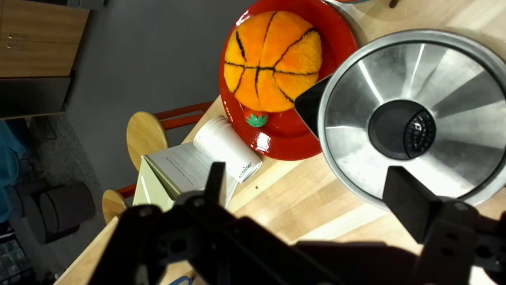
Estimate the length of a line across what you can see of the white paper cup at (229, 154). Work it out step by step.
True size ≈ 12.0 cm
Opposite edges: (204, 125), (249, 176)
Size in pixels = √((249 - 204)² + (176 - 125)²) = 68 px
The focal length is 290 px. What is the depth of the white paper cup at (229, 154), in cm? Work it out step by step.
Depth = focal length × true size / size in pixels = 290 × 12.0 / 68 = 51.2 cm
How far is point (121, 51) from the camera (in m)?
2.687
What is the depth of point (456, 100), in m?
0.166
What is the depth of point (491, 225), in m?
0.112
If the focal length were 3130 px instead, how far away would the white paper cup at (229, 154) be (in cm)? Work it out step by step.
Depth = focal length × true size / size in pixels = 3130 × 12.0 / 68 = 552.4 cm
